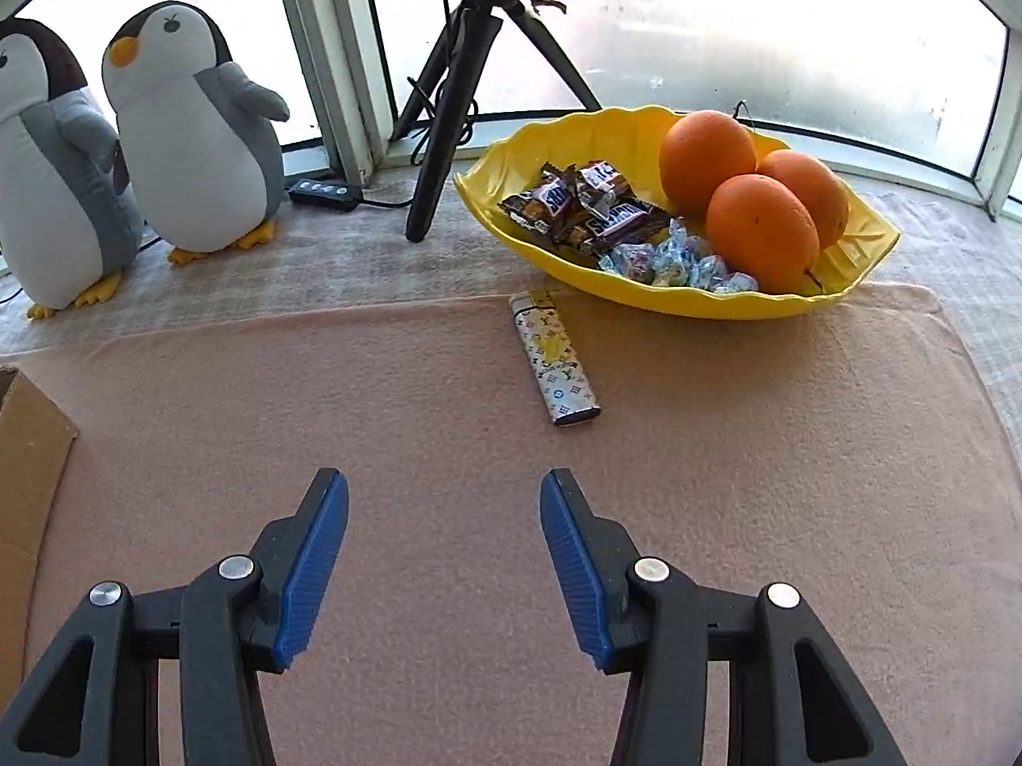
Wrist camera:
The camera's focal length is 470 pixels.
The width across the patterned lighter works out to 2 centimetres.
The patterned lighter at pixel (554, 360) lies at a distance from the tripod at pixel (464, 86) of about 17 centimetres.
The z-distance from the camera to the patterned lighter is 22 centimetres.
